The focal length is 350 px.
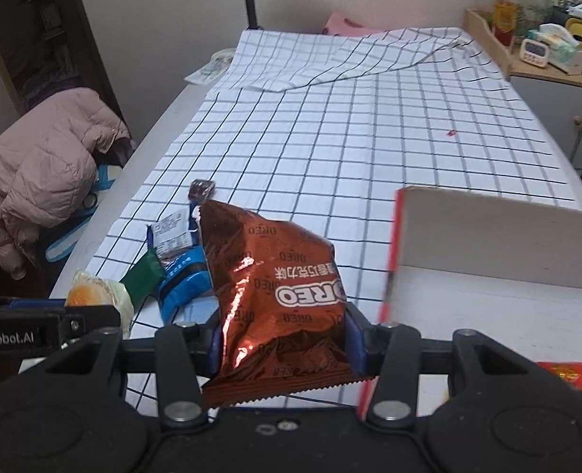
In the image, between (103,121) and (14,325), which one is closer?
(14,325)

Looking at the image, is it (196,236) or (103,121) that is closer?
(196,236)

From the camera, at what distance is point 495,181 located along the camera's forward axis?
460 millimetres

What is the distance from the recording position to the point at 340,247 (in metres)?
0.418

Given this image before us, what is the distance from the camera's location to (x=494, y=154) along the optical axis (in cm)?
50.2

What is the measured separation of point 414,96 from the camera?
2.142 ft

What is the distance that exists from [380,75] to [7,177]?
1.096 metres

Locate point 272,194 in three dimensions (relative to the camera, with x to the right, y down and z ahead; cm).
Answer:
(-2.6, -5.9, 49.5)

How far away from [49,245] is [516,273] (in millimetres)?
1153

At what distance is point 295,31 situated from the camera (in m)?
0.994

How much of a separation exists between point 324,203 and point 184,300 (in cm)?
22.1

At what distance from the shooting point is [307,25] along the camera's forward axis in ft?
3.195

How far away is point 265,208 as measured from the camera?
1.568 feet

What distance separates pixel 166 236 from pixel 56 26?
3172 millimetres

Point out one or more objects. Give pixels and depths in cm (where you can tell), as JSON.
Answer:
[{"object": "red packet", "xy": [575, 378]}, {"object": "Oreo bag", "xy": [280, 307], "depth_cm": 12.3}, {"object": "red box", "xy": [511, 245], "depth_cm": 31.6}]

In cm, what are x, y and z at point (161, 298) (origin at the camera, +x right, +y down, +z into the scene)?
(-14.5, 7.1, 37.6)

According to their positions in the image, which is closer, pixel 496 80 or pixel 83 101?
pixel 496 80

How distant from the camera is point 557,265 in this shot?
12.19 inches
